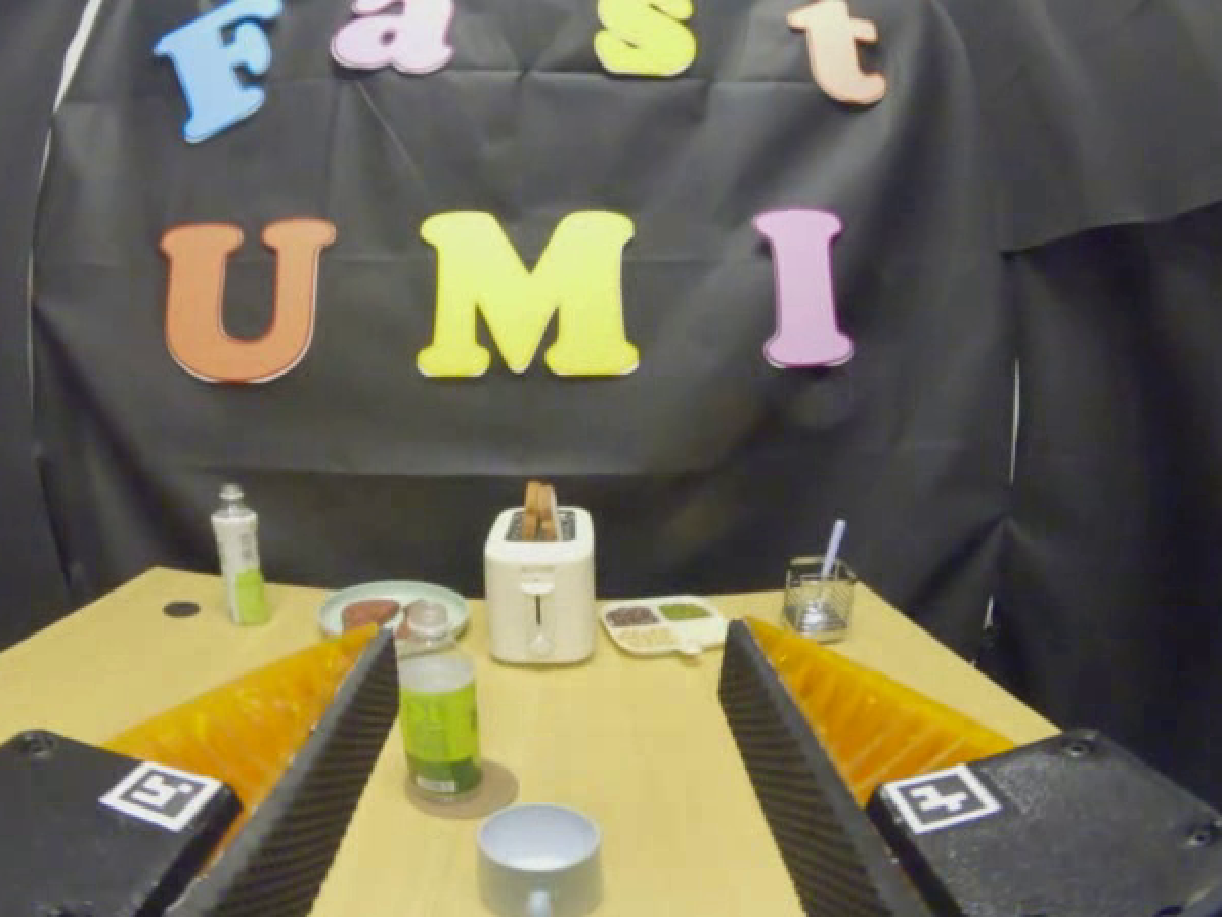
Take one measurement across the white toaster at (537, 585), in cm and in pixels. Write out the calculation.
Real size ~ 12.0 cm
Opposite edges: (487, 588), (595, 582)
Apparent size = sqrt((595 - 487)**2 + (588 - 582)**2) = 108 px
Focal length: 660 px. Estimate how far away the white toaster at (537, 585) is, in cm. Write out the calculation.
Distance from the camera = focal length * real size / apparent size = 660 * 12.0 / 108 = 73.3 cm
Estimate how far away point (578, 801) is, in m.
0.42
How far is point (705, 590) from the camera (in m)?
1.02
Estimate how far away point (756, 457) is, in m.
1.04
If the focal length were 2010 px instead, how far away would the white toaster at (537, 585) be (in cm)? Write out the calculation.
Distance from the camera = focal length * real size / apparent size = 2010 * 12.0 / 108 = 223.3 cm
